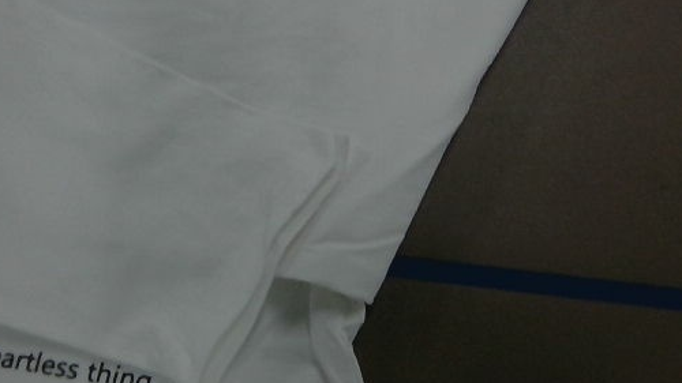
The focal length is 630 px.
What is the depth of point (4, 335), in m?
0.28
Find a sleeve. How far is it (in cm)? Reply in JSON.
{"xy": [94, 203], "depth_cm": 29.9}
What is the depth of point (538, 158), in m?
0.30
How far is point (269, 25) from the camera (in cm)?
32.9
